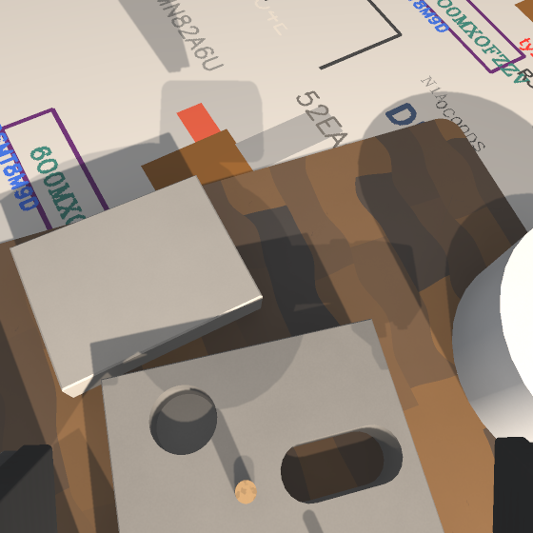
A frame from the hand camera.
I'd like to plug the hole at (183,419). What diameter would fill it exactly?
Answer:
1.0 in
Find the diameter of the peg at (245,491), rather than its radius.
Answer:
0.3 in
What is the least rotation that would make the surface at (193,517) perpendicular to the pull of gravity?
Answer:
0°
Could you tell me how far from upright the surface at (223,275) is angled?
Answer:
90°
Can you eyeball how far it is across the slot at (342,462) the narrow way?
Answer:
0.9 in
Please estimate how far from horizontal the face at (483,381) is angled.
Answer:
90°
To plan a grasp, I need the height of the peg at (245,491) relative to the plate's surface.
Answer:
0.5 in
